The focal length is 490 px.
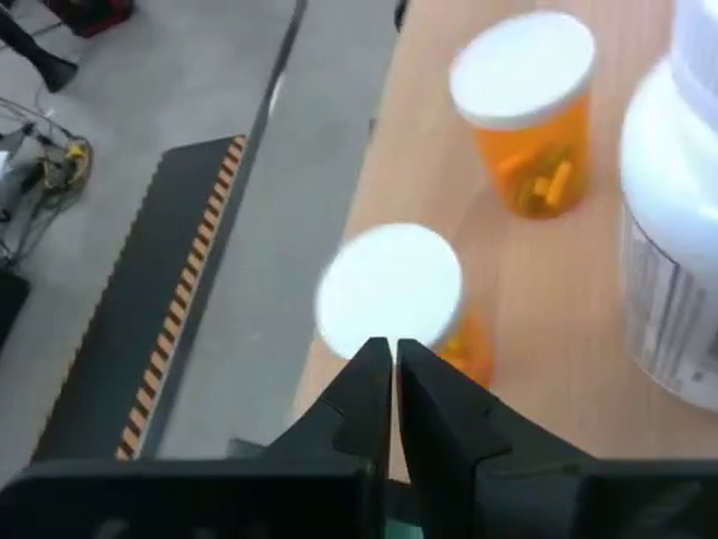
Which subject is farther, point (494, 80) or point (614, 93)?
point (614, 93)

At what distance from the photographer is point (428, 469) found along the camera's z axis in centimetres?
7.7

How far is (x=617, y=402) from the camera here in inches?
6.41

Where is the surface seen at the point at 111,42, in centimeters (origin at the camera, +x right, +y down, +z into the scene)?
(-160.6, -147.0, 309.6)

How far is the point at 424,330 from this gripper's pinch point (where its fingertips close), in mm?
20

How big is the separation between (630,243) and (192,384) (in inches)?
63.38

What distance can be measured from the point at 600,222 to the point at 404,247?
0.099 m

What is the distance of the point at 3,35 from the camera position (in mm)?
2823

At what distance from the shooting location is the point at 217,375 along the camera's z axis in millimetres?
1532

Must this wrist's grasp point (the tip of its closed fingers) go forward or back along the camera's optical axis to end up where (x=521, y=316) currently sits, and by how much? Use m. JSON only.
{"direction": "forward", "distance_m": 0.080}

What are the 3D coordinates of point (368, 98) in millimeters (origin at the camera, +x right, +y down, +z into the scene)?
(35, -642, 1819)

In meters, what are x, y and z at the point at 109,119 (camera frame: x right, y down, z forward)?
(-1.372, -0.828, 2.631)

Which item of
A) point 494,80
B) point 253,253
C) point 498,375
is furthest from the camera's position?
point 253,253

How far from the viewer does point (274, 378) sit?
1.437 meters

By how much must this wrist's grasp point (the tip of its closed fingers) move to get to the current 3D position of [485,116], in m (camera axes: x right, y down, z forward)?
(0.032, -0.069, 0.046)

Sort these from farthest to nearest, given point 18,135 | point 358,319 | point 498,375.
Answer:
1. point 18,135
2. point 498,375
3. point 358,319

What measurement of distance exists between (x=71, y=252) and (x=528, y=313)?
2.468 m

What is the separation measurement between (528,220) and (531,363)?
0.062 meters

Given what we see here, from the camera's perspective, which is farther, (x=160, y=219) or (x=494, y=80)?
(x=160, y=219)

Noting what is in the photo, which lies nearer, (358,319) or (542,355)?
(358,319)

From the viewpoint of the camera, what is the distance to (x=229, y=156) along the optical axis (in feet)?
6.624

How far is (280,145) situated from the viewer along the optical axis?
6.250 feet

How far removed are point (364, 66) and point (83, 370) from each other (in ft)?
5.249

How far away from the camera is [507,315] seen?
7.57 inches

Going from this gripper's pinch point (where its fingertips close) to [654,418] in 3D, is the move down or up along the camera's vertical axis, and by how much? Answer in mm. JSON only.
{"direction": "down", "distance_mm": 28}

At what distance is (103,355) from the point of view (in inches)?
70.77

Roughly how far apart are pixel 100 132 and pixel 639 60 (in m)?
2.930
